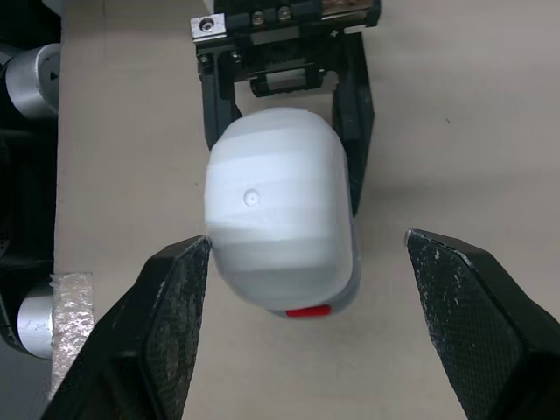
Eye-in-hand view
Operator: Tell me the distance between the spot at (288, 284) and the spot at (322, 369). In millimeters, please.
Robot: 110
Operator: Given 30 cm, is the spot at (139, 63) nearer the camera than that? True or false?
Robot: True
